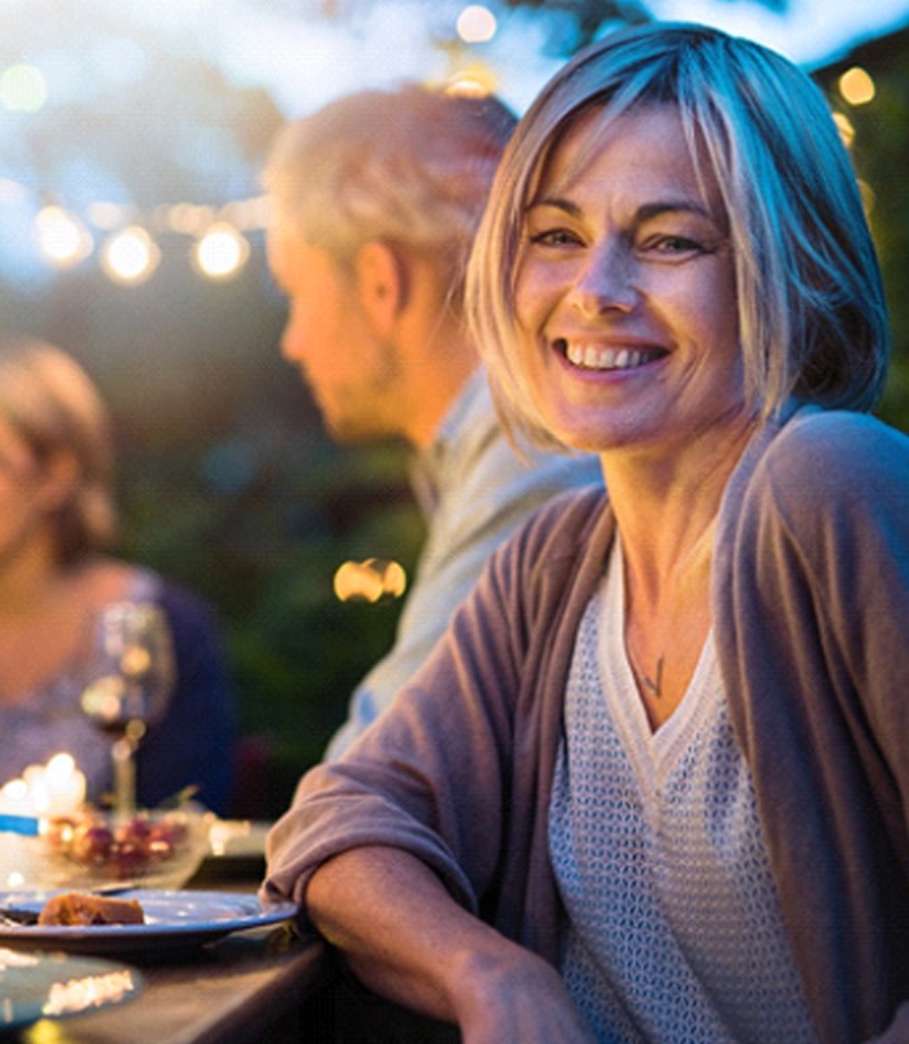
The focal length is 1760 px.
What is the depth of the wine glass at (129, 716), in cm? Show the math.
Endpoints: (157, 605), (109, 802)
Physical span ≈ 28.7 cm
Span in the image = √((157 - 109)² + (802 - 605)²) = 203 px
Depth = focal length · physical span / span in the image = 1760 · 28.7 / 203 = 248.8 cm
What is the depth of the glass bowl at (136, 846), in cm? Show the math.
Endpoints: (40, 852), (209, 843)
Physical span ≈ 15.0 cm
Span in the image = √((209 - 40)² + (852 - 843)²) = 169 px
Depth = focal length · physical span / span in the image = 1760 · 15.0 / 169 = 156.2 cm
